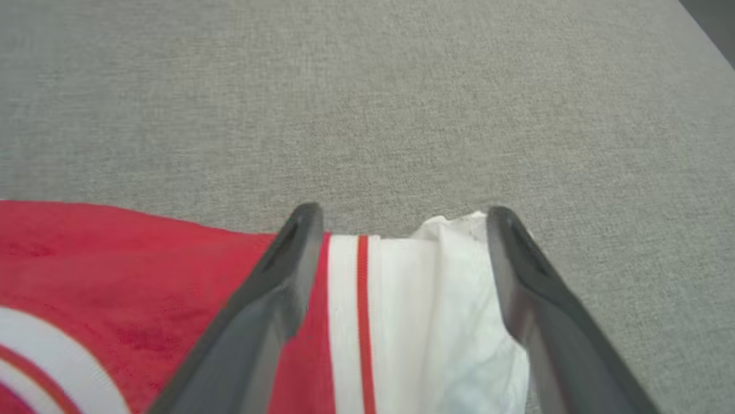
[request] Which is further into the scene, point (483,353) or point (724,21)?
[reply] My answer is point (724,21).
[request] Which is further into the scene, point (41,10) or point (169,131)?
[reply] My answer is point (41,10).
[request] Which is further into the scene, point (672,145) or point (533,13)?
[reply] My answer is point (533,13).
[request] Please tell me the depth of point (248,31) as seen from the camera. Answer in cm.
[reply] It's about 22.5 cm away.
